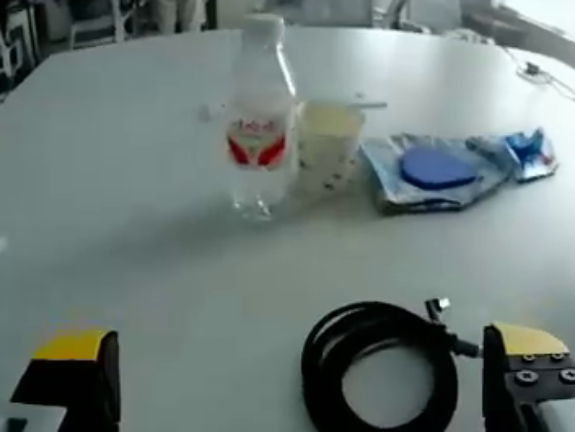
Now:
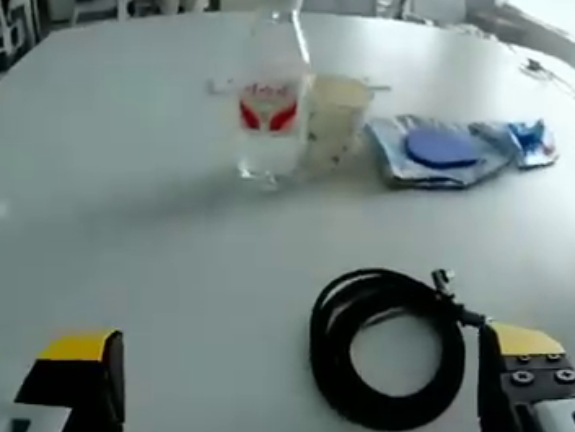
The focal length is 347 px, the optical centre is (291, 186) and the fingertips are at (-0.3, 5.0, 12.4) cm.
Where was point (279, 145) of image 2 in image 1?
[269, 177]
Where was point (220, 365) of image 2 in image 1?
[215, 400]
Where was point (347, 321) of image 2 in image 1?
[341, 354]
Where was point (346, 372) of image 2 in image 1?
[338, 404]
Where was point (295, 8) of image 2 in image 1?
[279, 41]
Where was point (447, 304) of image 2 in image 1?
[440, 334]
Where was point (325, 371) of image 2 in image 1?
[317, 403]
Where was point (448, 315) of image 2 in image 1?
[441, 346]
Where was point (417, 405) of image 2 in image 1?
out of view
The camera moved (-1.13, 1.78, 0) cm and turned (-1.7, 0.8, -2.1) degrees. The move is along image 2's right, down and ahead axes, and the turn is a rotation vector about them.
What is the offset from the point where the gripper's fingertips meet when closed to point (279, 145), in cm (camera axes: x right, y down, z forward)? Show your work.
Match in image 1: (269, 177)
Lens distortion: small
Corrected for the turn = (269, 177) rotated by (1.7, -0.8, 2.1) degrees = (265, 166)
Shift in y = 166 - 145 = 21 px
Pixels from centre = 166 - 186 = -20 px
Depth = (focal length * move down - pixels from centre * move ahead) / shift = (347 * 1.78 - (-20) * 0) / 21 = (617.66 - 0) / 21 = 617.66 / 21 = 29.4 cm
Right of the camera = (x - centre x) * depth / focal length = (279 - 291) * 29.4 / 347 = -1.0 cm
Down from the camera = (y - centre y) * depth / focal length = (145 - 186) * 29.4 / 347 = -3.5 cm
Offset = (right, down, depth) - fingertips = (-1.0, -3.5, 29.4) - (-0.3, 5.0, 12.4) = (-0.7, -8.5, 17.0) cm
If I closed now, would that point be between the fingertips? no
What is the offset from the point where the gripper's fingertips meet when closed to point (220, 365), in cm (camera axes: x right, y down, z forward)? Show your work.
Match in image 1: (215, 400)
Lens distortion: too large to triangulate
Depth ~ 18.5 cm
Right of the camera ~ -4.3 cm
Down from the camera ~ 10.7 cm
Offset = (right, down, depth) - fingertips = (-4.3, 10.7, 18.5) - (-0.3, 5.0, 12.4) = (-4.0, 5.7, 6.1) cm
If I closed now, would that point be between the fingertips? no
